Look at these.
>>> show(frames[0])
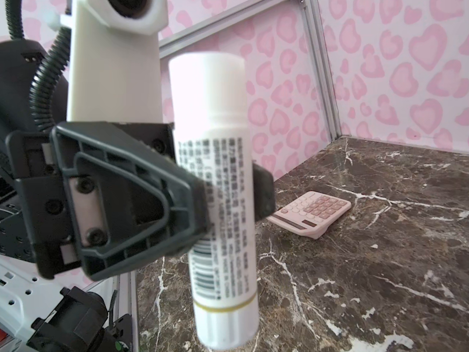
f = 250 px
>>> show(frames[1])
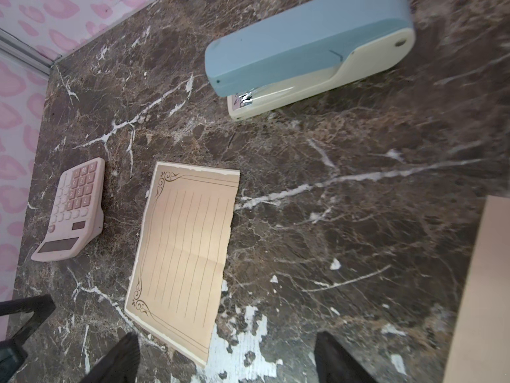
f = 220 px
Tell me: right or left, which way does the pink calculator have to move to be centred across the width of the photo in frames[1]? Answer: Right.
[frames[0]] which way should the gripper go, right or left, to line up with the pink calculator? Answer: Right.
